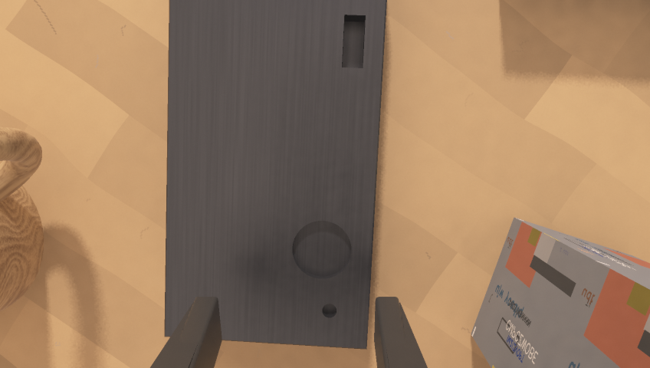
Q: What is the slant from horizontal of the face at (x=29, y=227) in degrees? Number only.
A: 87
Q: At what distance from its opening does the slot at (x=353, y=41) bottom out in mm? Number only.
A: 11
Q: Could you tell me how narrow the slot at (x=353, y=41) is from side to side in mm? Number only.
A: 7
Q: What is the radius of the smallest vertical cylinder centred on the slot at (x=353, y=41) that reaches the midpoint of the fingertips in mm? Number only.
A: 85
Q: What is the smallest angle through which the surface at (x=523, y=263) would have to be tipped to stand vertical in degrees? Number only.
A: 0
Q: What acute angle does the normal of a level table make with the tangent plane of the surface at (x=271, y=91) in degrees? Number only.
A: 90
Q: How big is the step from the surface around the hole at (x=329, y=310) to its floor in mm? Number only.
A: 3
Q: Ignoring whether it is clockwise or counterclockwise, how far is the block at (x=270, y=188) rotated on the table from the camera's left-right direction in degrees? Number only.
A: 87
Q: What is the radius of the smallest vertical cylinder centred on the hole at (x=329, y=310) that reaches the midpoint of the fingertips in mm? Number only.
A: 11
